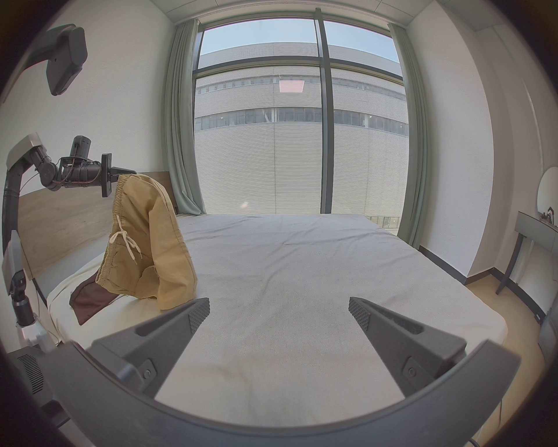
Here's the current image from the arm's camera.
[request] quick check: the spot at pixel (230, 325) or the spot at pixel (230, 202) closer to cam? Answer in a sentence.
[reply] Looking at the spot at pixel (230, 325) and the spot at pixel (230, 202), the camera sits closer to the spot at pixel (230, 325).
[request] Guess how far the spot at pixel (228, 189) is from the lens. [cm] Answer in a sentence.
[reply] From the lens, the spot at pixel (228, 189) is about 153 cm away.
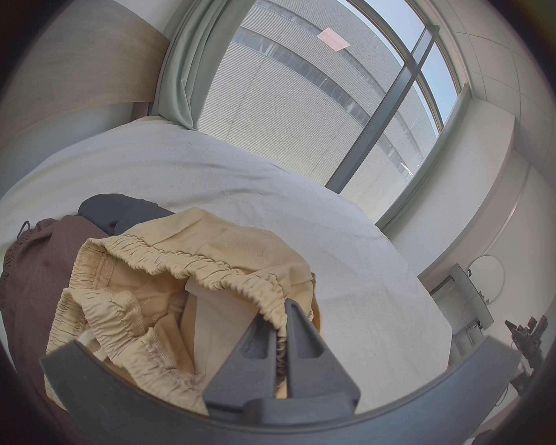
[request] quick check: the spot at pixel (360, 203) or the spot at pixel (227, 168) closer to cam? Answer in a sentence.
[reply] Looking at the spot at pixel (360, 203) and the spot at pixel (227, 168), the camera sits closer to the spot at pixel (227, 168).
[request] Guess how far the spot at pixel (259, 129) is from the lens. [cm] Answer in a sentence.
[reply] From the lens, the spot at pixel (259, 129) is about 98 cm away.
